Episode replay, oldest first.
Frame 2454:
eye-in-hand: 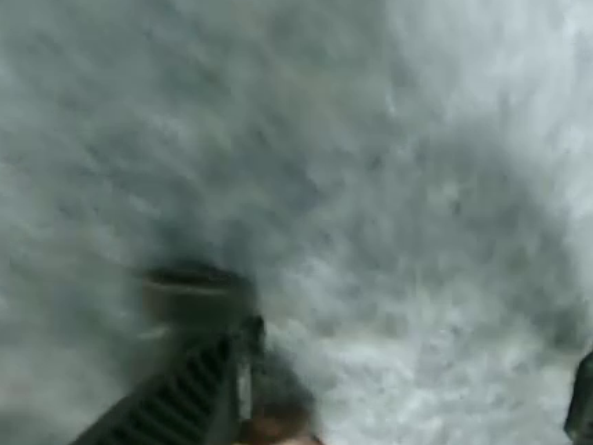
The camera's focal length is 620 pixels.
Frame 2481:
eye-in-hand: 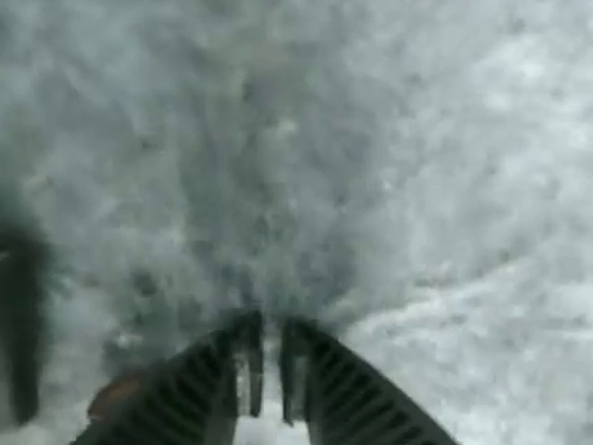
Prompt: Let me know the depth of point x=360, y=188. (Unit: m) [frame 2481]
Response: 0.114 m

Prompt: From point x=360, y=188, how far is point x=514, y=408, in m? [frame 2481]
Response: 0.055 m

